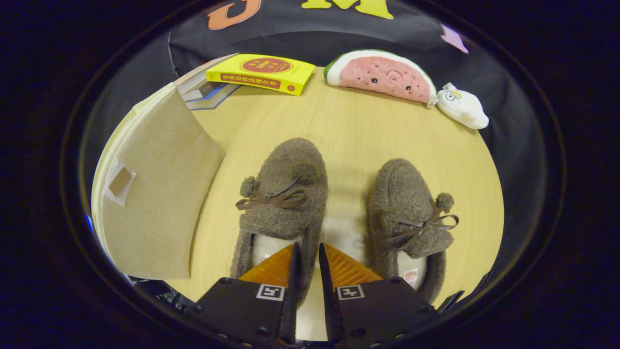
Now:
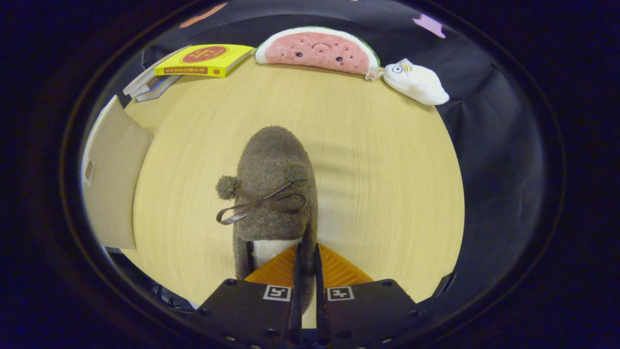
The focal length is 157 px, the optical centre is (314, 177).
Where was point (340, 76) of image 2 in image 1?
[406, 104]
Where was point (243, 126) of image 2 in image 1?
[351, 153]
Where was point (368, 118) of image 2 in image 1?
[442, 148]
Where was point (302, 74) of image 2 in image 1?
[378, 101]
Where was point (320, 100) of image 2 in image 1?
[406, 130]
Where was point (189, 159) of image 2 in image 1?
hidden
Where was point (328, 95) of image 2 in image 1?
[409, 125]
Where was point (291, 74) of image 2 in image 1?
[369, 101]
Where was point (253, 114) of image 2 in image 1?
[356, 141]
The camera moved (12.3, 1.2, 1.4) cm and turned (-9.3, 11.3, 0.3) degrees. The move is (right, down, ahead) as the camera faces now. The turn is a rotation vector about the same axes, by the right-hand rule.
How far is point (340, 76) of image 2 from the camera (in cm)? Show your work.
Match in image 1: (406, 104)
Lens distortion: too large to triangulate
Estimated depth ≈ 31.5 cm
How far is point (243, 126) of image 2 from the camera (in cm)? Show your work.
Match in image 1: (351, 153)
Lens distortion: too large to triangulate
Estimated depth ≈ 21.7 cm
